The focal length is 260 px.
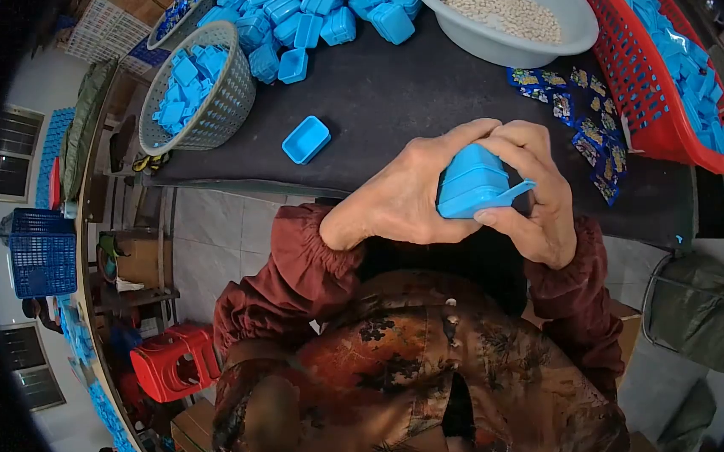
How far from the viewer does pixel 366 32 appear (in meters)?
0.313

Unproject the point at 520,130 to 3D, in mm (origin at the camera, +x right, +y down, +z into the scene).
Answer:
(118, -73, 159)

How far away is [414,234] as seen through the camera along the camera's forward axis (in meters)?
0.179

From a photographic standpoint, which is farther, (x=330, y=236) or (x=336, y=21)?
(x=336, y=21)

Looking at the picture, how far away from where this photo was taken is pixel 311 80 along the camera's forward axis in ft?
1.082

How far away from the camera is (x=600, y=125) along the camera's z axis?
8.83 inches

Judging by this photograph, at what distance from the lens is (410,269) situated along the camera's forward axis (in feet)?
1.200

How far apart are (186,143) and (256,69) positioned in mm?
146

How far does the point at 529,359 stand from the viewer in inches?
7.03

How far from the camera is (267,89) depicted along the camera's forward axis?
34.8cm

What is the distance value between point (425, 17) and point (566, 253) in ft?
1.232

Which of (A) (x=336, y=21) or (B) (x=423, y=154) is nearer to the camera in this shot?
(B) (x=423, y=154)

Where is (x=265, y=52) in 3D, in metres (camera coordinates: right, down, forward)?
(-0.153, -0.260, 0.310)

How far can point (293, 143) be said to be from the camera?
1.010ft

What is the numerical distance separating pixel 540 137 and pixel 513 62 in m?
0.193

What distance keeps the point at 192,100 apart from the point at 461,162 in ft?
1.346

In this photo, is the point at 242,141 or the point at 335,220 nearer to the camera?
the point at 335,220

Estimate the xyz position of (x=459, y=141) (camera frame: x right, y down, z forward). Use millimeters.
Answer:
(67, -59, 165)

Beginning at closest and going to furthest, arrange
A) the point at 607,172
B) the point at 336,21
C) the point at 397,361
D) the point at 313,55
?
the point at 397,361, the point at 607,172, the point at 336,21, the point at 313,55

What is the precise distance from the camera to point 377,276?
0.371 meters

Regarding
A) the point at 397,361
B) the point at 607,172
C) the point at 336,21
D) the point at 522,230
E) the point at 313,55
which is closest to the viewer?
the point at 522,230

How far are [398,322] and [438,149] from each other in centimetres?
16.0

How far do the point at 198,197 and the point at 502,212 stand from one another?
1585 mm
